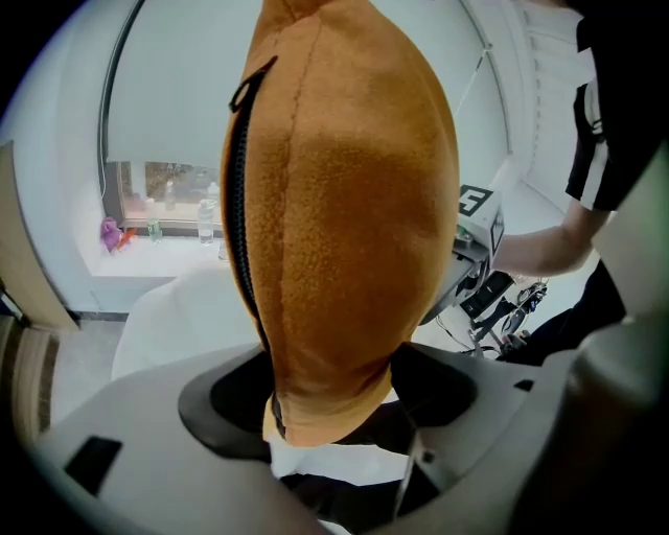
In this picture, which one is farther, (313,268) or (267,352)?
(267,352)

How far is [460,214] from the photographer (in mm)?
154

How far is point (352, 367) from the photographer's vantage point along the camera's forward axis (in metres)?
0.089

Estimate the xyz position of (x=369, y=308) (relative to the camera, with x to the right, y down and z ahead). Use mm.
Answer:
(17, 21, 75)

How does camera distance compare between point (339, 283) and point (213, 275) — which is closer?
point (339, 283)

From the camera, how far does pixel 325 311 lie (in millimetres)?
70

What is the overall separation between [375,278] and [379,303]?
0.015 m

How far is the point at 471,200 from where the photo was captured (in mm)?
146

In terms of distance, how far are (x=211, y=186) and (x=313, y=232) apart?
1.094m

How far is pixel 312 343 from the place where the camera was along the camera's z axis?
0.075 meters

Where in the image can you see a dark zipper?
(241,208)

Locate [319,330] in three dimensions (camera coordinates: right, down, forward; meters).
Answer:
(-0.008, 0.031, 0.073)

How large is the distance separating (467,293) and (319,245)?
0.189 meters

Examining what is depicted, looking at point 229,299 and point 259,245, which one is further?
point 229,299

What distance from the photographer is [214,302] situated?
0.469 metres

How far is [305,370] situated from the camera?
83mm

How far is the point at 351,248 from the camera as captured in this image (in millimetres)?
62

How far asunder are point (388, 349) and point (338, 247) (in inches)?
3.09
